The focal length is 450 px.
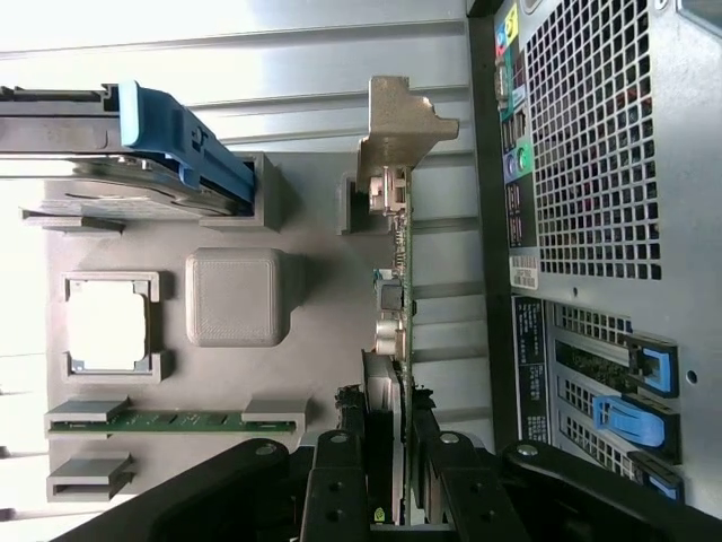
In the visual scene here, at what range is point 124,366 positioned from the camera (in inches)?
9.97

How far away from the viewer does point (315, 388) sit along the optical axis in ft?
0.89

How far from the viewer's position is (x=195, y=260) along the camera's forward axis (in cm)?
12.7

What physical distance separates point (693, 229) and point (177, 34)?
0.28 m

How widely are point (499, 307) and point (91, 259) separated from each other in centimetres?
24.5

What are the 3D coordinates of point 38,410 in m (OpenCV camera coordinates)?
(-0.202, 0.084, 0.277)

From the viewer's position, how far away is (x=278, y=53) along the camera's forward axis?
0.27 meters

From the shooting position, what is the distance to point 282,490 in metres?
0.10

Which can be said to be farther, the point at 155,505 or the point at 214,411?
the point at 214,411

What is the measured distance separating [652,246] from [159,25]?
11.30 inches

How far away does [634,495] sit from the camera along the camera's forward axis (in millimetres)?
82

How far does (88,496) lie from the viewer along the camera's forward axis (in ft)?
0.81

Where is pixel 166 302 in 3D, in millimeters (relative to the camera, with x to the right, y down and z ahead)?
(-116, 15, 266)

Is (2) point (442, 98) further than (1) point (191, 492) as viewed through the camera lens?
Yes

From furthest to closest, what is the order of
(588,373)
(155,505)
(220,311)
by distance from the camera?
(588,373) > (220,311) > (155,505)

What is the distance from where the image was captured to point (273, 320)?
0.424ft

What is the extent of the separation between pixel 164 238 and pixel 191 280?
15.6 centimetres

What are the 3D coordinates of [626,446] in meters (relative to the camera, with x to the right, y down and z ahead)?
(0.115, 0.073, 0.189)

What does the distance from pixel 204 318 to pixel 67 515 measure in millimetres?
252

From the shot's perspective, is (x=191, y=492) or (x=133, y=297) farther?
(x=133, y=297)

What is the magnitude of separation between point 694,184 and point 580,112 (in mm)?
68

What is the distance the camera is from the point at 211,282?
128 millimetres

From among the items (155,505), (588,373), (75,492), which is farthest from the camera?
(75,492)
